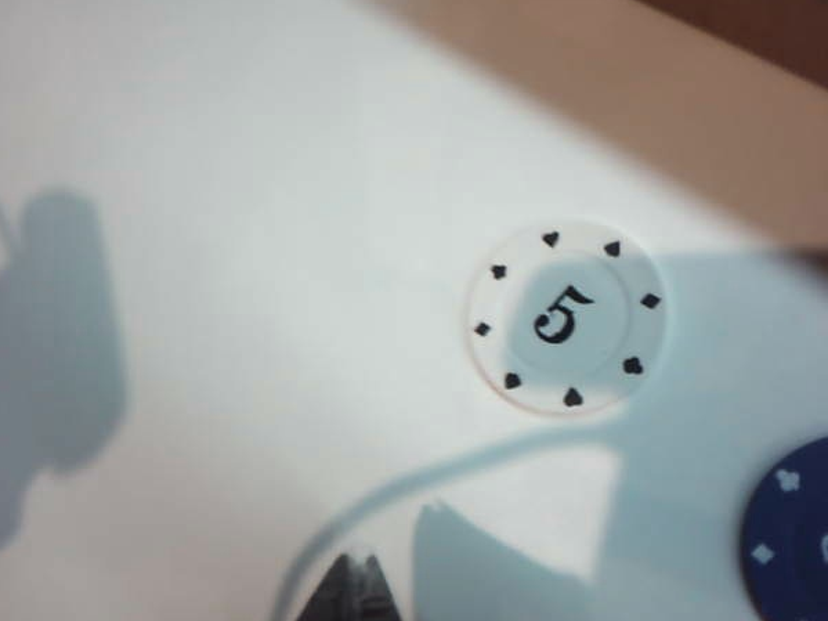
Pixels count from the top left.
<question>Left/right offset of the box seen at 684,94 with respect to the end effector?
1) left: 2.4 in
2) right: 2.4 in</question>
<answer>2)</answer>
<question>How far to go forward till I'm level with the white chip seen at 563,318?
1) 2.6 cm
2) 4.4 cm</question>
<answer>2)</answer>
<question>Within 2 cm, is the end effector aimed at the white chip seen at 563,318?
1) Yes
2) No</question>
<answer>2)</answer>
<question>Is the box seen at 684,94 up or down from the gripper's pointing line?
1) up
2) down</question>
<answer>1)</answer>
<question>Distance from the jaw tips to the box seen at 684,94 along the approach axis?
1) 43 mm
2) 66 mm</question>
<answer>2)</answer>
